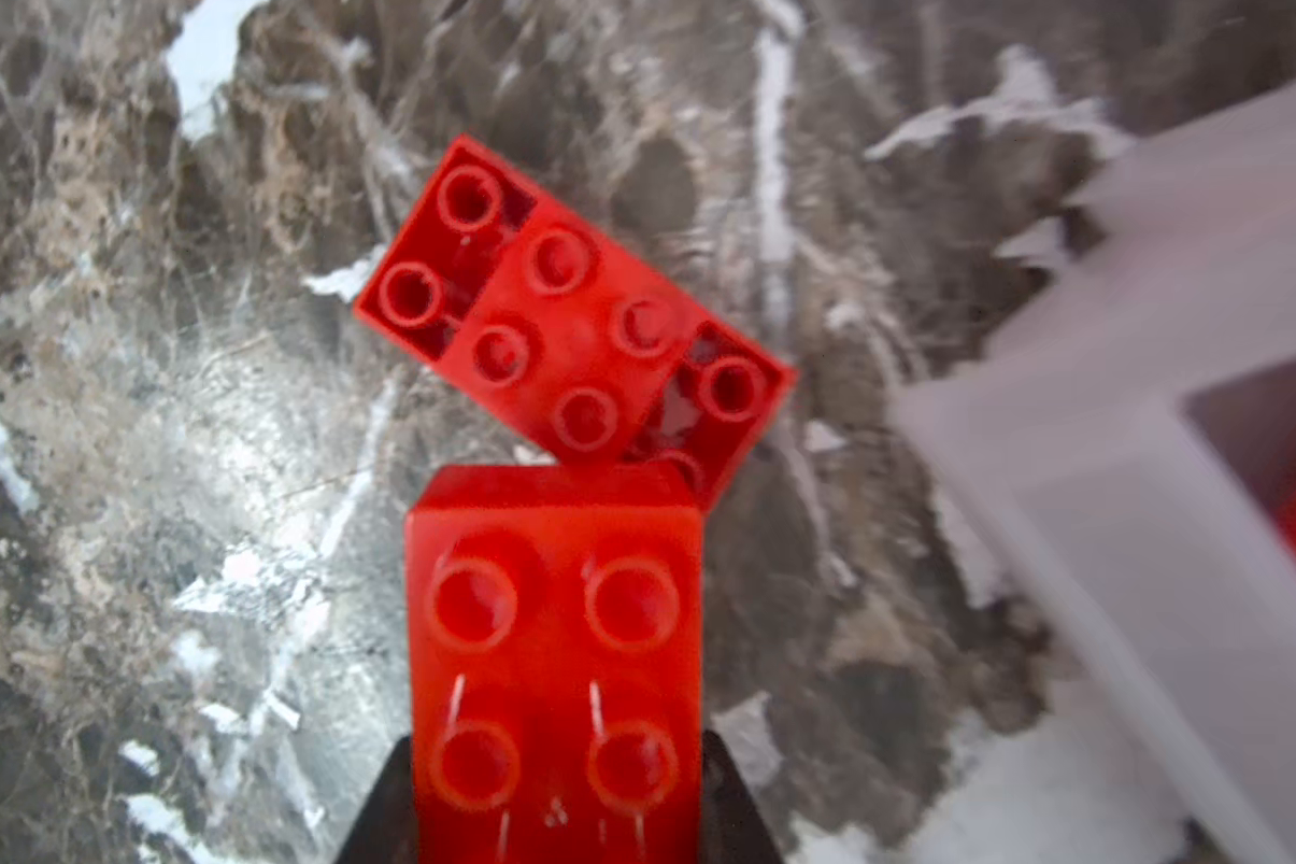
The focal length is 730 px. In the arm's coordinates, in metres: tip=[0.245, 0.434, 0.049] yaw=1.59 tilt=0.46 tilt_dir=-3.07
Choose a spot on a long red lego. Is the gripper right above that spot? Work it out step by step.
Long red lego: at (556, 702)
Spot straight below the gripper: (549, 776)
Offset right in the picture ≈ 0.001 m
Offset up in the picture ≈ 0.018 m
Picture right, in the arm's axes = (cos(yaw), sin(yaw)) = (cos(1.59), sin(1.59)) = (-0.019, 1.000)
Picture up, in the arm's axes = (-sin(yaw), cos(yaw)) = (-1.000, -0.019)
Move = offset right * picture right + offset up * picture up = 0.001 * (-0.019, 1.000) + 0.018 * (-1.000, -0.019) = (-0.018, 0.001) m
New position = tip + move = (0.245, 0.434) + (-0.018, 0.001) = (0.227, 0.435) m
Distance to move = sqrt((-0.018)^2 + 0.001^2) = 0.018 m
Lined up (within 0.02 m)? 0.018 < 0.02, so yes
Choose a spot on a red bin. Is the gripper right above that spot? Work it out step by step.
Red bin: at (1085, 430)
Spot straight below the gripper: (549, 776)
Offset right in the picture ≈ 0.065 m
Offset up in the picture ≈ 0.044 m
Picture right, in the arm's axes = (cos(yaw), sin(yaw)) = (cos(1.59), sin(1.59)) = (-0.019, 1.000)
Picture up, in the arm's axes = (-sin(yaw), cos(yaw)) = (-1.000, -0.019)
Move = offset right * picture right + offset up * picture up = 0.065 * (-0.019, 1.000) + 0.044 * (-1.000, -0.019) = (-0.045, 0.064) m
New position = tip + move = (0.245, 0.434) + (-0.045, 0.064) = (0.200, 0.498) m
Distance to move = sqrt((-0.045)^2 + 0.064^2) = 0.078 m
Lined up (within 0.02 m)? 0.078 >= 0.02, so no
